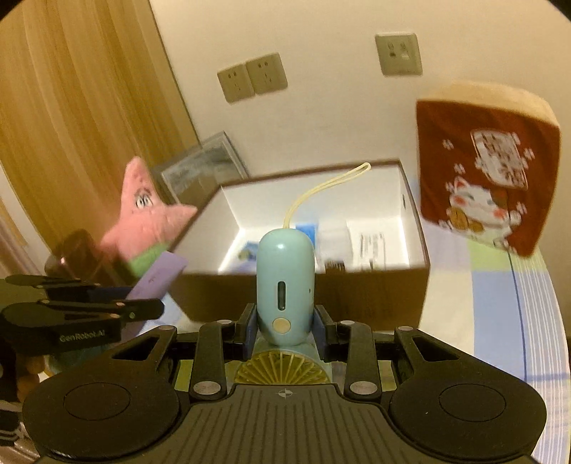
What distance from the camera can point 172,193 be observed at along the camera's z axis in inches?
23.44

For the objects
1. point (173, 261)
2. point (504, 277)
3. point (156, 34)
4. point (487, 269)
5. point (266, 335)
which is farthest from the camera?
point (156, 34)

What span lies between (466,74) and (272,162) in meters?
0.525

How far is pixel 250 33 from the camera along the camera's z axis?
45.6cm

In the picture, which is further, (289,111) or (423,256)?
(289,111)

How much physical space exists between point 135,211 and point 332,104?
469 mm

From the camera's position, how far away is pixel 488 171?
29.0cm

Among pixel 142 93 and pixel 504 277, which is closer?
pixel 504 277

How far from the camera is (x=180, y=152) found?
2.119 ft

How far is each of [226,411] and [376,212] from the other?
46.7 centimetres

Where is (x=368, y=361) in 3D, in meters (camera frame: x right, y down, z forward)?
(0.024, 0.033, 0.070)

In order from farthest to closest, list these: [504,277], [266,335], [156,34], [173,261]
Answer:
[156,34], [504,277], [173,261], [266,335]

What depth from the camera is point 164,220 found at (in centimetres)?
47.3

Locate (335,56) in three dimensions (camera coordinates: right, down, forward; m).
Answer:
(0.105, -0.394, 0.442)

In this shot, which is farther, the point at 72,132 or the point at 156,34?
the point at 156,34

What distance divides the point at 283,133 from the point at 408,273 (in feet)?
1.640

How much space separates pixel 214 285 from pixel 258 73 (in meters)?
0.493

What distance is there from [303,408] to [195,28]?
2.480 feet

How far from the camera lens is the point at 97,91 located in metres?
0.394

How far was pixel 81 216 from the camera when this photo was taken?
0.415 metres

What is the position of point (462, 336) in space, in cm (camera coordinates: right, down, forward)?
(22.0, 11.0, 26.4)

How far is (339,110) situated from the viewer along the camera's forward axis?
52.4cm

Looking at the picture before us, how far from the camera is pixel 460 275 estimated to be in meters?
0.330
